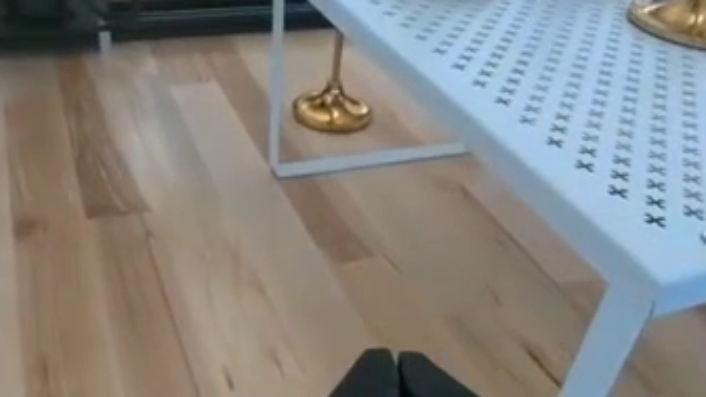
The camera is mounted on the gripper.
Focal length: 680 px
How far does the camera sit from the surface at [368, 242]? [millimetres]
439
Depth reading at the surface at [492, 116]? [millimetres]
250
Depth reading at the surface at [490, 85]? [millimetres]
275
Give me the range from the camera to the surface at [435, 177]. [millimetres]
518
